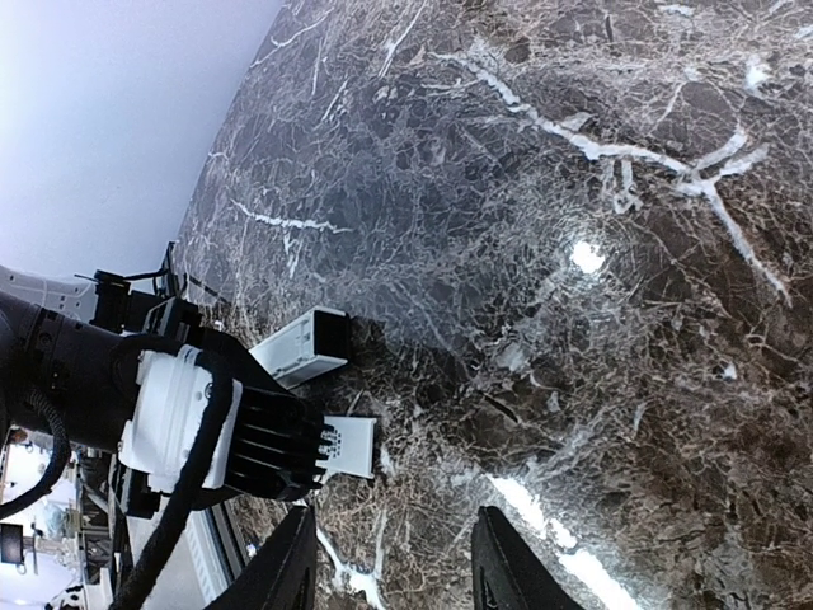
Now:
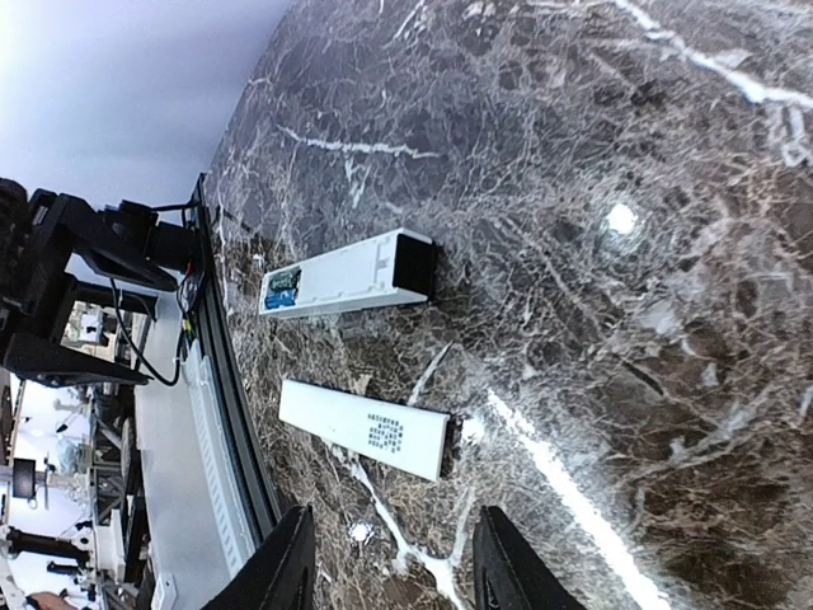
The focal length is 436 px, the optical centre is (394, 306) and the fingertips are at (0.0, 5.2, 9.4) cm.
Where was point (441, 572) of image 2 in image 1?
[368, 585]
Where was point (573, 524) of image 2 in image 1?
[460, 534]
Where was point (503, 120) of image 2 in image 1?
[398, 197]
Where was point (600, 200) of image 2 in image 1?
[466, 262]
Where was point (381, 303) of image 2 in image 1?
[308, 374]
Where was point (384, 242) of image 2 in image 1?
[306, 319]
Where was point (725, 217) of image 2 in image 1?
[563, 267]
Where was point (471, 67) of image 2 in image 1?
[377, 149]
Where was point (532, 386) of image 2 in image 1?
[421, 422]
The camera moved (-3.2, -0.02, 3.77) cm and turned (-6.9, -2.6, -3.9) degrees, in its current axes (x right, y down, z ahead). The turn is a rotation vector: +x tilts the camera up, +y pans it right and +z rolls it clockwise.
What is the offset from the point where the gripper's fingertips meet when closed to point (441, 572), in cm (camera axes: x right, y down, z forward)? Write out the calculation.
Same point in image 1: (368, 585)
Lens distortion: too large to triangulate
Estimated depth ≈ 16.0 cm
Right of the camera ≈ 2.0 cm
Down from the camera ≈ 11.2 cm
From the fingertips = (right, down, depth) − fingertips = (2.0, 11.2, 16.0) − (0.0, 5.2, 9.4) = (2.0, 6.0, 6.6) cm
Between the fingers? no
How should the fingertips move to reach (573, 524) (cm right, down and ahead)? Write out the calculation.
Same point in image 1: (460, 534)
Lens distortion: too large to triangulate
Estimated depth ≈ 12.4 cm
Right of the camera ≈ 6.0 cm
Down from the camera ≈ 7.2 cm
From the fingertips = (right, down, depth) − fingertips = (6.0, 7.2, 12.4) − (0.0, 5.2, 9.4) = (6.0, 2.0, 3.0) cm
Between the fingers? no
